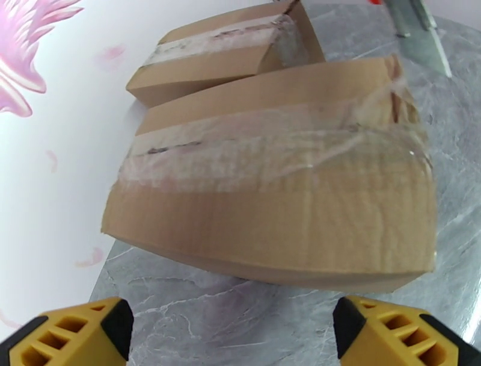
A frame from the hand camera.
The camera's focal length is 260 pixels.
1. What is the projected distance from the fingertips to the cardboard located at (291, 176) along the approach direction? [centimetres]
5.6 centimetres
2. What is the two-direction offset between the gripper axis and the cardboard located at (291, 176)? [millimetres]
right by 26 millimetres, up by 32 millimetres
